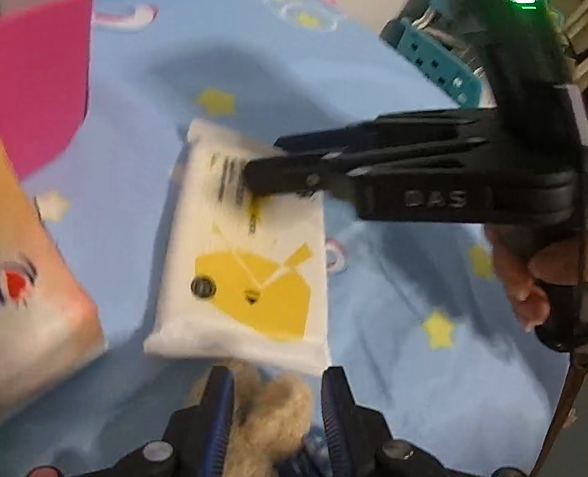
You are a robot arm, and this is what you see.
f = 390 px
Operator: From where this photo was taken, how far away is the surface at column 234, row 346?
(a) 149mm (b) 104mm
Robot: (a) 149mm
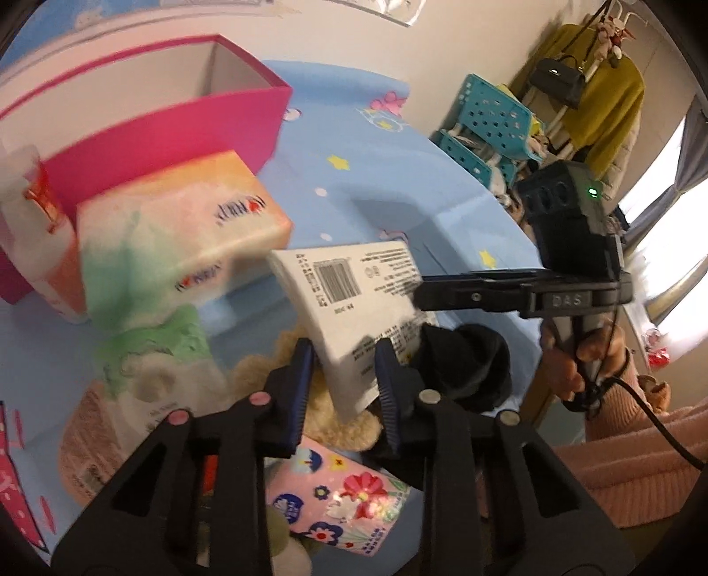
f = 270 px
Operator: From where this photo was taken, how far away is the surface at column 260, row 194?
(a) 688mm (b) 255mm (c) 155mm (d) 419mm
Robot: (c) 155mm
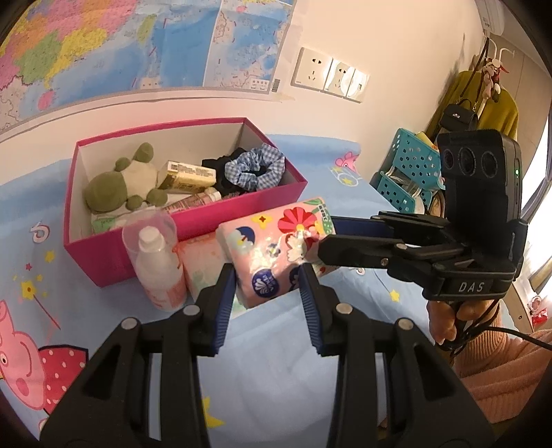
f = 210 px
Operator: From where this photo was taken, how far away is the surface at column 197, row 169?
(a) 66mm (b) 134mm (c) 554mm (d) 272mm
Robot: (d) 272mm
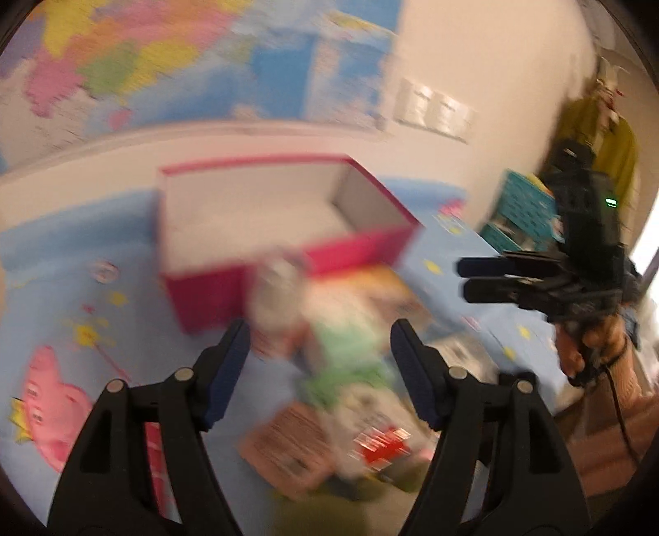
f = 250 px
Operator: From where this photo was taken, how far away is the surface at column 518, row 322?
(a) 327mm (b) 518mm
Robot: (a) 327mm
